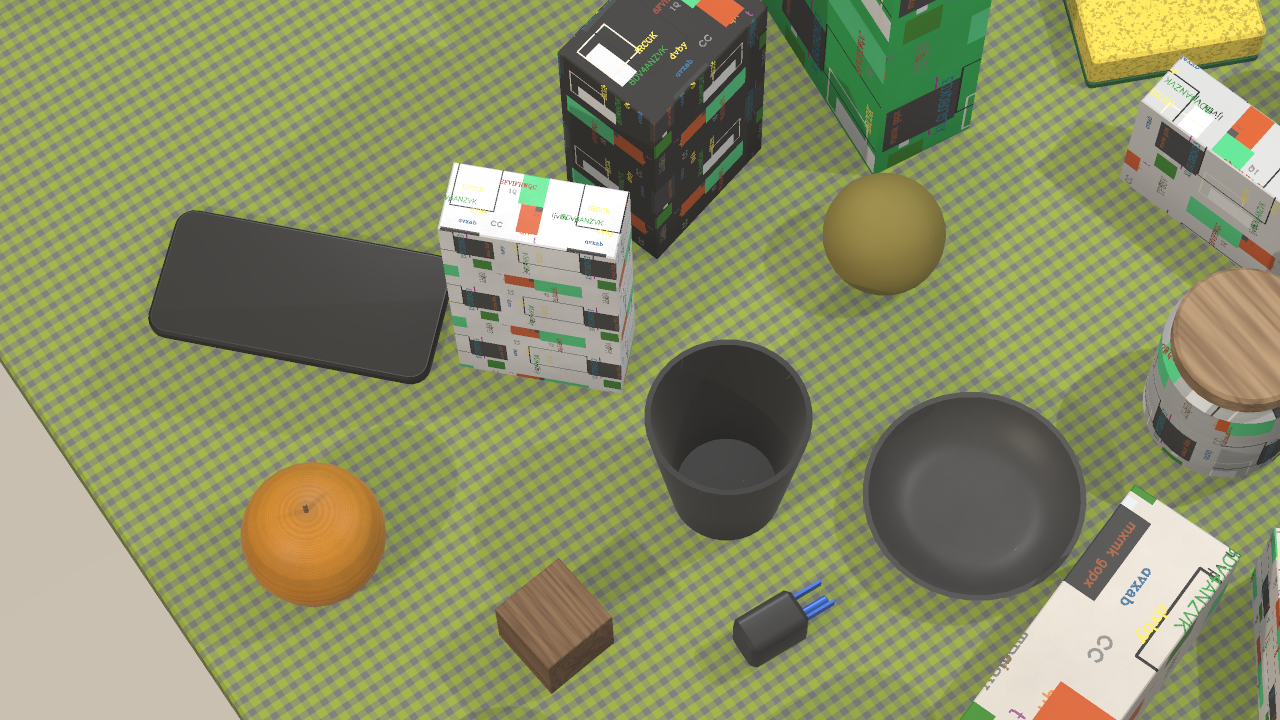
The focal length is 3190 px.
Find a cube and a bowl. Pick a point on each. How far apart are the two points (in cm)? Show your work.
Cube: at (555, 625), depth ≈ 163.4 cm
Bowl: at (974, 496), depth ≈ 170.1 cm
Offset across the image ≈ 23.0 cm
Depth offset = 170.1 − 163.4 = 6.7 cm
Total distance = √(offset across the image² + depth offset²) = √(23.0² + 6.7²) = 24.0 cm
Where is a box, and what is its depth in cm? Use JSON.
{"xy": [664, 105], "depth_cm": 161.8}
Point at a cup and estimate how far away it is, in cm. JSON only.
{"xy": [727, 434], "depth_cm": 171.1}
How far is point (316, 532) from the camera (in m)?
1.629
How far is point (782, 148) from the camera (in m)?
1.789
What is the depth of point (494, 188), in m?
1.588
